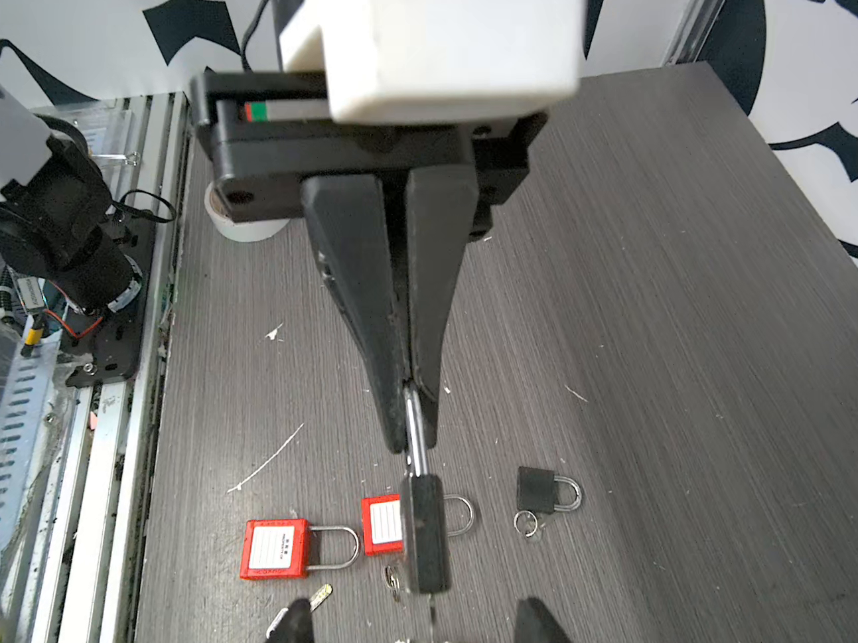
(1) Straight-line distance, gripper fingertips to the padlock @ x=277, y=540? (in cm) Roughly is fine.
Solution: It's 27 centimetres.
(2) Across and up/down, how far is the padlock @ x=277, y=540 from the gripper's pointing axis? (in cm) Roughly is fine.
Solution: Go 10 centimetres to the left and 17 centimetres down.
